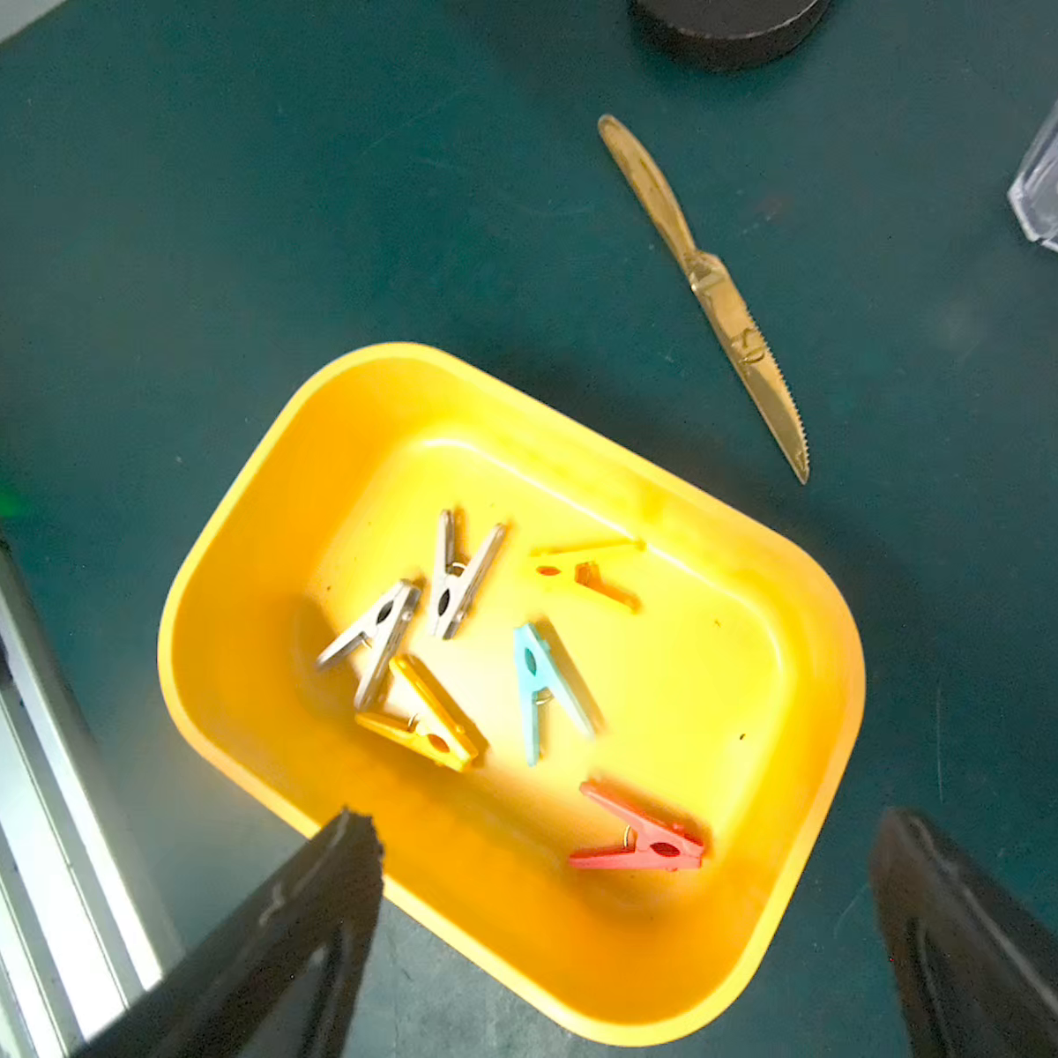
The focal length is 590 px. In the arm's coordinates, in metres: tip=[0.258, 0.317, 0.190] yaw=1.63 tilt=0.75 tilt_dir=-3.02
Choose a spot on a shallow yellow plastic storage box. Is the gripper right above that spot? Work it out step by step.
Shallow yellow plastic storage box: at (724, 677)
Where the gripper would land: (641, 762)
Error right in the image: about 0.038 m
Error up in the image: about 0.035 m
Image right, in the arm's axes = (cos(yaw), sin(yaw)) = (cos(1.63), sin(1.63)) = (-0.059, 0.998)
Image up, in the arm's axes = (-sin(yaw), cos(yaw)) = (-0.998, -0.059)
Move = error right * image right + error up * image up = 0.038 * (-0.059, 0.998) + 0.035 * (-0.998, -0.059) = (-0.037, 0.036) m
Target = tip + move = (0.258, 0.317) + (-0.037, 0.036) = (0.221, 0.353) m
Length of the move = sqrt((-0.037)^2 + 0.036^2) = 0.052 m
Lined up (within 0.02 m)? 0.052 >= 0.02, so no
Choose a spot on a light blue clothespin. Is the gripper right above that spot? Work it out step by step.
Light blue clothespin: at (536, 670)
Where the gripper would land: (641, 762)
Error right in the image: about -0.048 m
Error up in the image: about 0.037 m
Image right, in the arm's axes = (cos(yaw), sin(yaw)) = (cos(1.63), sin(1.63)) = (-0.059, 0.998)
Image up, in the arm's axes = (-sin(yaw), cos(yaw)) = (-0.998, -0.059)
Move = error right * image right + error up * image up = -0.048 * (-0.059, 0.998) + 0.037 * (-0.998, -0.059) = (-0.034, -0.050) m
Target = tip + move = (0.258, 0.317) + (-0.034, -0.050) = (0.224, 0.267) m
Length of the move = sqrt((-0.034)^2 + (-0.050)^2) = 0.060 m
Lined up (within 0.02 m)? 0.060 >= 0.02, so no
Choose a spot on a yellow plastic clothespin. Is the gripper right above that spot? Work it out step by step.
Yellow plastic clothespin: at (435, 733)
Where the gripper would land: (641, 762)
Error right in the image: about -0.094 m
Error up in the image: about 0.011 m
Image right, in the arm's axes = (cos(yaw), sin(yaw)) = (cos(1.63), sin(1.63)) = (-0.059, 0.998)
Image up, in the arm's axes = (-sin(yaw), cos(yaw)) = (-0.998, -0.059)
Move = error right * image right + error up * image up = -0.094 * (-0.059, 0.998) + 0.011 * (-0.998, -0.059) = (-0.005, -0.094) m
Target = tip + move = (0.258, 0.317) + (-0.005, -0.094) = (0.253, 0.223) m
Length of the move = sqrt((-0.005)^2 + (-0.094)^2) = 0.094 m
Lined up (within 0.02 m)? 0.094 >= 0.02, so no
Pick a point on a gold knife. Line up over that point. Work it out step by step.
Gold knife: at (706, 273)
Where the gripper would land: (641, 762)
Error right in the image: about 0.038 m
Error up in the image: about 0.232 m
Image right, in the arm's axes = (cos(yaw), sin(yaw)) = (cos(1.63), sin(1.63)) = (-0.059, 0.998)
Image up, in the arm's axes = (-sin(yaw), cos(yaw)) = (-0.998, -0.059)
Move = error right * image right + error up * image up = 0.038 * (-0.059, 0.998) + 0.232 * (-0.998, -0.059) = (-0.234, 0.024) m
Target = tip + move = (0.258, 0.317) + (-0.234, 0.024) = (0.024, 0.341) m
Length of the move = sqrt((-0.234)^2 + 0.024^2) = 0.235 m
Lined up already (within 0.02 m)? 0.235 >= 0.02, so no
